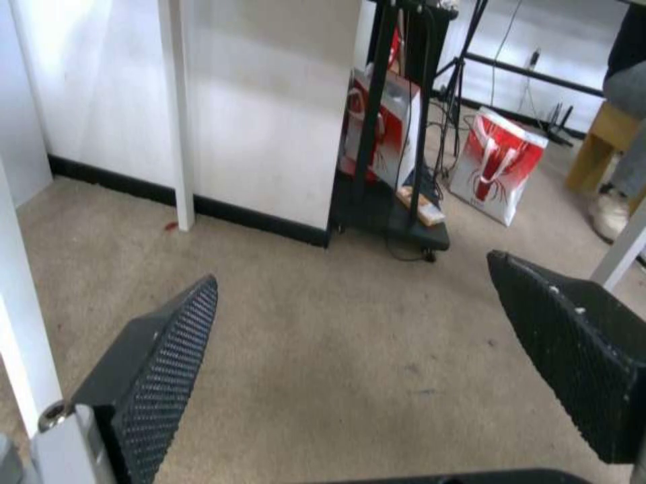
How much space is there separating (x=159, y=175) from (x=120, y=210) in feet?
0.453

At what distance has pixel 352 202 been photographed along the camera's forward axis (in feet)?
3.721

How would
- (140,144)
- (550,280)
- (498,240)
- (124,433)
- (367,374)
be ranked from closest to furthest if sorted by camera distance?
(124,433) → (550,280) → (367,374) → (140,144) → (498,240)

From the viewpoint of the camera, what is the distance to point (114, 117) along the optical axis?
0.953m

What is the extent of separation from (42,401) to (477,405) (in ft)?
2.903

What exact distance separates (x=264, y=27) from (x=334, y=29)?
17.7 cm

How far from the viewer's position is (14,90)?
86.4 centimetres

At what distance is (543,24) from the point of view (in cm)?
249.6

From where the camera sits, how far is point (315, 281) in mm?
958

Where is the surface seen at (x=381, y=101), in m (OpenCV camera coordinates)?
(0.185, -0.361, 1.052)

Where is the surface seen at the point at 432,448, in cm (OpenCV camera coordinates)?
(22.7, 31.6, 68.8)

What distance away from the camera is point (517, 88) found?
2.673 metres

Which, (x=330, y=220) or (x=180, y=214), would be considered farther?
(x=330, y=220)

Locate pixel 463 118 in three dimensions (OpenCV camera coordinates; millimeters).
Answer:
(1102, -785, 2584)

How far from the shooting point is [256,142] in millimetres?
946

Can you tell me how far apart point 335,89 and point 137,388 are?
86.5 centimetres

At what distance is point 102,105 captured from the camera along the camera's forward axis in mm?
937

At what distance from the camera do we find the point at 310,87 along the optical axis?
867mm

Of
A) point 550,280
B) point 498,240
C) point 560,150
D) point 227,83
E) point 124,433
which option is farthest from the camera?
point 560,150

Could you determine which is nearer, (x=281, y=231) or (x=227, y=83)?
(x=227, y=83)

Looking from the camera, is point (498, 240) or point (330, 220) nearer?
point (330, 220)

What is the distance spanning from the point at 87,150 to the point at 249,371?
77.7cm

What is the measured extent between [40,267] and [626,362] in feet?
3.478
